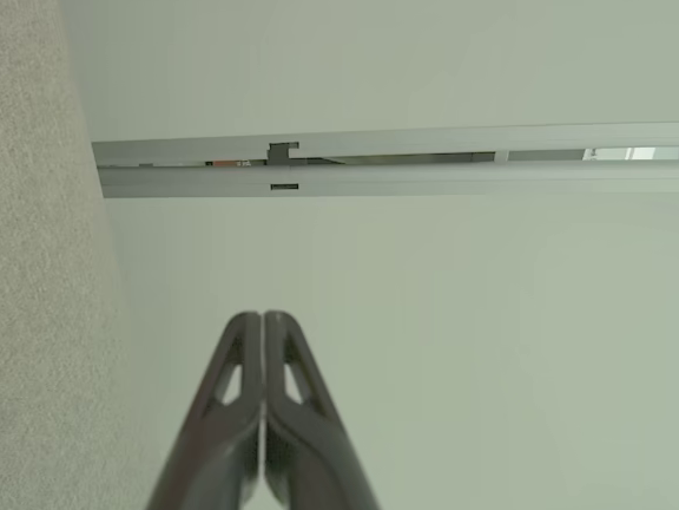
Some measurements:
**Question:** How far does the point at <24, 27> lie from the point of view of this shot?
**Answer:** Roughly 0.280 m.

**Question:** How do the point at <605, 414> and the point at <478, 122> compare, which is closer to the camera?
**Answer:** The point at <478, 122> sits closer.

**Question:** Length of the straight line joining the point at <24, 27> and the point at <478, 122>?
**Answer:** 0.513 m

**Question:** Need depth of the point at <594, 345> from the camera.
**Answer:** Roughly 0.844 m.

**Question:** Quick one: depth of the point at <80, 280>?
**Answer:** That's 0.335 m.

